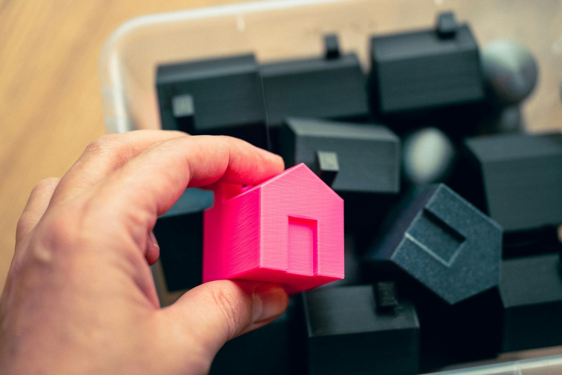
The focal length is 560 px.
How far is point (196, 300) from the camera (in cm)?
17.2
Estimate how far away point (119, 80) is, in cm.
27.3
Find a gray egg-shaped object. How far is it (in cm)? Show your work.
Pixel: (508, 70)
Endpoints: (497, 40), (520, 101)
Apparent span = √((520 - 497)² + (101 - 40)²) = 65 px
Real span ≈ 3.2 cm
Distance from the camera = focal length · real span / apparent span = 560 · 3.2 / 65 = 27.6 cm
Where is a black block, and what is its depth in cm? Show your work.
Pixel: (440, 244)
Endpoints: (385, 231), (499, 260)
Apparent span = √((499 - 385)² + (260 - 231)²) = 118 px
Real span ≈ 4.6 cm
Distance from the camera = focal length · real span / apparent span = 560 · 4.6 / 118 = 21.8 cm
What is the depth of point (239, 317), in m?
0.179
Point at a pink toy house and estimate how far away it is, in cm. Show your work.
Pixel: (276, 232)
Endpoints: (203, 240), (342, 225)
Apparent span = √((342 - 203)² + (240 - 225)²) = 140 px
Real span ≈ 4.5 cm
Distance from the camera = focal length · real span / apparent span = 560 · 4.5 / 140 = 18.0 cm
